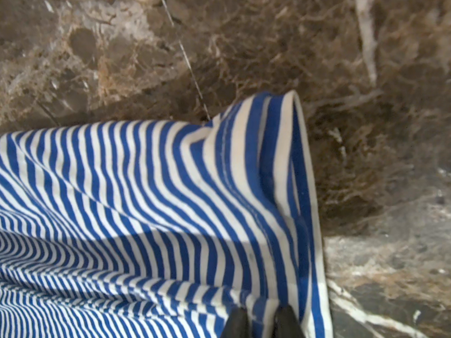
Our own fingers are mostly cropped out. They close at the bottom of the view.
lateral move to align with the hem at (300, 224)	1.6 cm right
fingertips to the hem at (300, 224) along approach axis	2.5 cm
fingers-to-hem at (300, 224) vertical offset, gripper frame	2.3 cm up
